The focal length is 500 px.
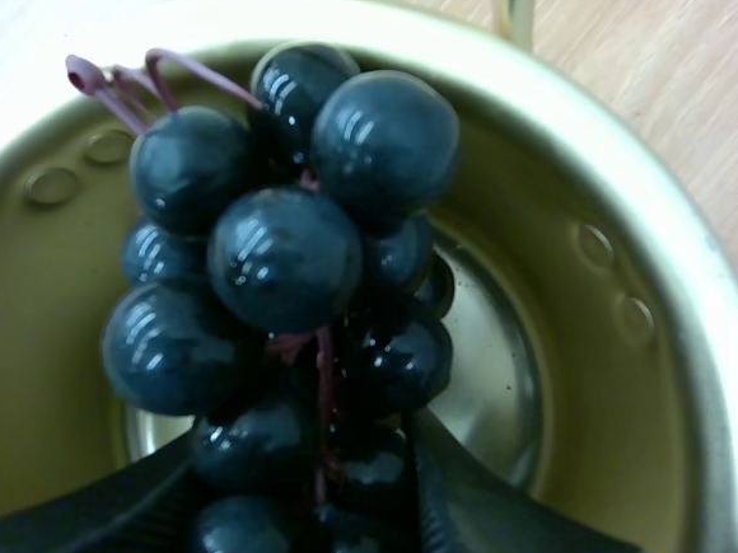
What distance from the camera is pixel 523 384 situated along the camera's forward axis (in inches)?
5.50

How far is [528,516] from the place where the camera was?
62mm

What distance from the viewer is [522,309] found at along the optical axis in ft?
0.457

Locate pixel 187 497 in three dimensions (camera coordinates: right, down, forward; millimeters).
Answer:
(-31, 38, 85)

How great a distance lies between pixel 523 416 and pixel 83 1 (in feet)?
0.631

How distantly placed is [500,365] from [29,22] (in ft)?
0.618

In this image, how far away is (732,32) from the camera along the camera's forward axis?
141 mm

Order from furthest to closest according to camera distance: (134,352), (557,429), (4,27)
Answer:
(4,27) → (557,429) → (134,352)

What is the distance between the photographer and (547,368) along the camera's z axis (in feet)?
0.449

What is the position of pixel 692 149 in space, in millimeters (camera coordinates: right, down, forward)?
(94, -37, 140)

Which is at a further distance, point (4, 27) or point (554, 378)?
point (4, 27)

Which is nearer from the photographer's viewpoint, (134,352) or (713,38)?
(134,352)

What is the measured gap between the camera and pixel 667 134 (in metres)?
0.141

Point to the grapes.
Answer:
(286, 254)

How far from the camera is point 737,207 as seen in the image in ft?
0.450

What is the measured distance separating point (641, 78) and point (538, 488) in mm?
123

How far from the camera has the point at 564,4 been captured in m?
0.148
